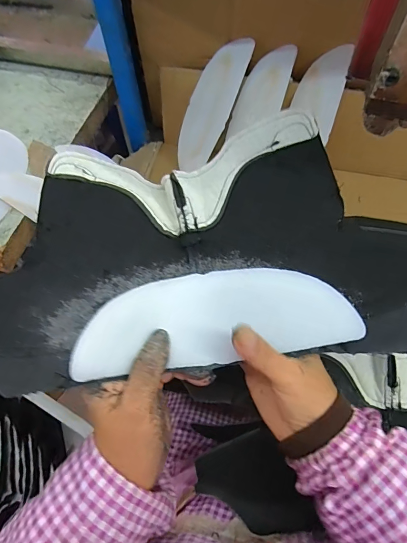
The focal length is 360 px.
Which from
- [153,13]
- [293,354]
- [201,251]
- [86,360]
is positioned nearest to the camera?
[86,360]

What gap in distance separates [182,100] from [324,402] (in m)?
0.501

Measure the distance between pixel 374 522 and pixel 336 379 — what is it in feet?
0.523

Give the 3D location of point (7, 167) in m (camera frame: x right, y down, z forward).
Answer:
(-0.300, -0.159, 0.547)

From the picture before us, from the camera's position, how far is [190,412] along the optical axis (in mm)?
538

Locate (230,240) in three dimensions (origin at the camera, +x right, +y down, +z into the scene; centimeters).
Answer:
(2.3, -2.6, 30.2)

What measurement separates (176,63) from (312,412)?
0.516 metres

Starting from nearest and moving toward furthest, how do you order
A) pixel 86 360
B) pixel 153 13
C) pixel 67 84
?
pixel 86 360 → pixel 153 13 → pixel 67 84

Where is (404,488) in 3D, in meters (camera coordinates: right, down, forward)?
(0.133, 0.143, 0.237)

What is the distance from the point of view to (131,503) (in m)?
0.246

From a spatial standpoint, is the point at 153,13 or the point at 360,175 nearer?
the point at 153,13

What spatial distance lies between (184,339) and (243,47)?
431mm

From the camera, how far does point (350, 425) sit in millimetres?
258

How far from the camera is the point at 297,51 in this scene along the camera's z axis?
1.602ft

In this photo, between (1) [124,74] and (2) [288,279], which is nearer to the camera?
(2) [288,279]

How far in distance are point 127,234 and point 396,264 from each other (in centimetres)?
20.8

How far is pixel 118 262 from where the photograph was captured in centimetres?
28.4

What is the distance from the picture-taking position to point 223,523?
36.4 centimetres

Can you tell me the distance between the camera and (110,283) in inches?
10.85

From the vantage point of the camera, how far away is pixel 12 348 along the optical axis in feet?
0.793

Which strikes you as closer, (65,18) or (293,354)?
(293,354)

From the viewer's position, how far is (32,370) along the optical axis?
23.8 centimetres

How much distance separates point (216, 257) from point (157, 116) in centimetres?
42.3
